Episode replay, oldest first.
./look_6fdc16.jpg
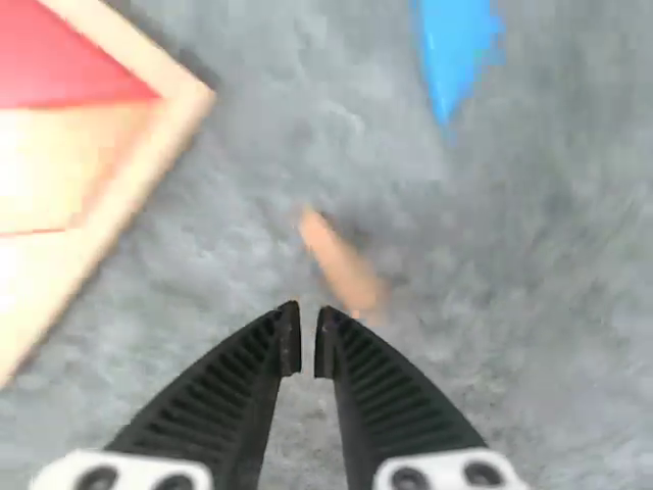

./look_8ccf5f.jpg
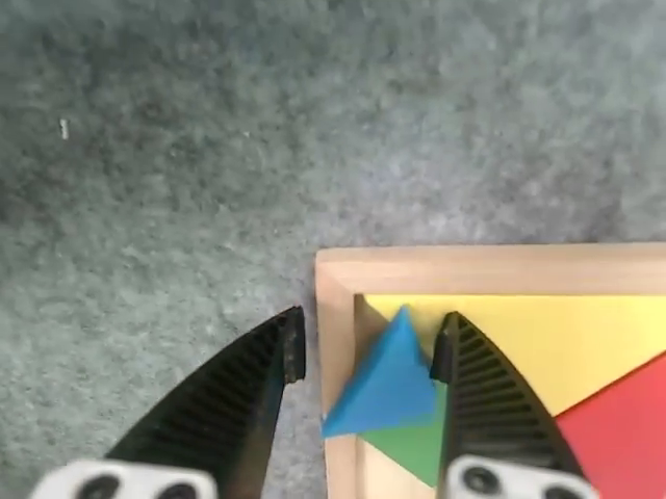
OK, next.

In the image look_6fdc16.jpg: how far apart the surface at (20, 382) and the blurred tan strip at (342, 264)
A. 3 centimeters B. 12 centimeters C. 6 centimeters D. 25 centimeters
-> B
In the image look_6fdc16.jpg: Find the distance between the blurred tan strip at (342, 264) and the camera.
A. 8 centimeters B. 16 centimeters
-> B
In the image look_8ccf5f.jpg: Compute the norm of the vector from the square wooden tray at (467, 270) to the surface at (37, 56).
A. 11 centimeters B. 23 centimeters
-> A
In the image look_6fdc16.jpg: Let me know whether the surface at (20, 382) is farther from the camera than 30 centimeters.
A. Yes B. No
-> B
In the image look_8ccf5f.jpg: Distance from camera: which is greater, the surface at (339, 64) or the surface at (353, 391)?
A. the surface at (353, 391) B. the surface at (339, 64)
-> A
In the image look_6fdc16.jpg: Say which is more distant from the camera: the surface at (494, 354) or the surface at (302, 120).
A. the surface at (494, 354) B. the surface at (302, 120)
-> A
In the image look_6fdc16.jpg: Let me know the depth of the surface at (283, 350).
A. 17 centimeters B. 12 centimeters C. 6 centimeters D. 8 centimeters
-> B
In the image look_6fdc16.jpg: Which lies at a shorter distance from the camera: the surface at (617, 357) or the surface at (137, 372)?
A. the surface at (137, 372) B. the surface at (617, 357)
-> A
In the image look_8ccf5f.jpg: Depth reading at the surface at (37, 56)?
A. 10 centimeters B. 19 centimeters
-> A
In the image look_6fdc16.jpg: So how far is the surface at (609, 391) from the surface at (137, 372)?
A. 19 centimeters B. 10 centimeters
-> A
